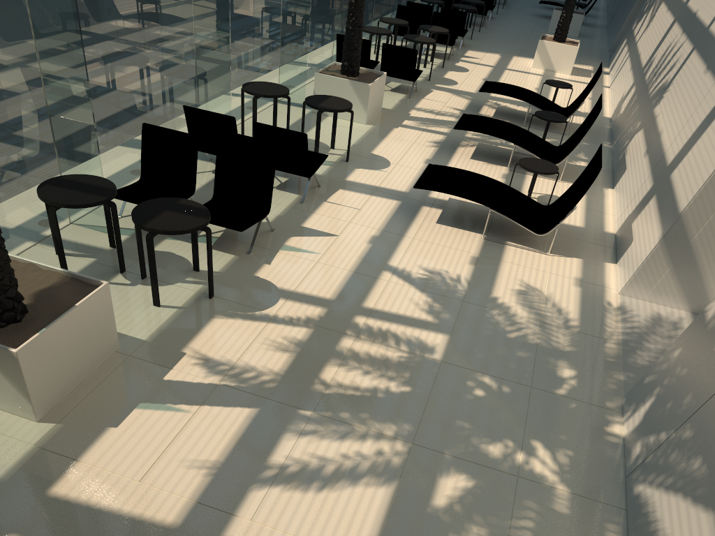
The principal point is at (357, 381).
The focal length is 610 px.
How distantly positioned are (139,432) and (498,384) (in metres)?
3.01

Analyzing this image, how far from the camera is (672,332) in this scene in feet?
21.0

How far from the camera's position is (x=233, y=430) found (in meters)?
4.57

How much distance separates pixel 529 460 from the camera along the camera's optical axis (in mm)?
4704

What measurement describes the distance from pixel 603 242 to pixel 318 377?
4.84m

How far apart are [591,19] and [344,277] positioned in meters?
23.6

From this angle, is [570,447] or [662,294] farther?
[662,294]

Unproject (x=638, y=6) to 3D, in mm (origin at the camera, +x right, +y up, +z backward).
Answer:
(8289, 11054, -17955)

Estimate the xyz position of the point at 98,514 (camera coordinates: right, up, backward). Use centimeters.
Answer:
(-165, -84, -387)

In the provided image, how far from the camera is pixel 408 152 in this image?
31.8ft

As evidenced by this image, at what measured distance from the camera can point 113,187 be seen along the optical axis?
226 inches

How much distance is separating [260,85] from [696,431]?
25.1 ft

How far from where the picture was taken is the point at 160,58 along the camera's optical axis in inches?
289

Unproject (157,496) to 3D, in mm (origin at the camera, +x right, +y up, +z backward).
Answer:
(-1324, -764, -4029)

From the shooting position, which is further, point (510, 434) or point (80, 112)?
point (80, 112)

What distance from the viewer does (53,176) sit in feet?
20.4

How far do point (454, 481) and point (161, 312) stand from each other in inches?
122

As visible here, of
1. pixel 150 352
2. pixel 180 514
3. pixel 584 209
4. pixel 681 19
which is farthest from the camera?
pixel 681 19

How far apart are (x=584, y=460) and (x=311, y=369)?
7.67ft

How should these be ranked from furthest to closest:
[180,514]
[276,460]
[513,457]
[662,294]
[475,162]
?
[475,162]
[662,294]
[513,457]
[276,460]
[180,514]

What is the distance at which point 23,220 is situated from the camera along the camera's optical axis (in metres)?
6.00

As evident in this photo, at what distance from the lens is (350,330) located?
18.9ft

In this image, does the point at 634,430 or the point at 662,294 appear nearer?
the point at 634,430
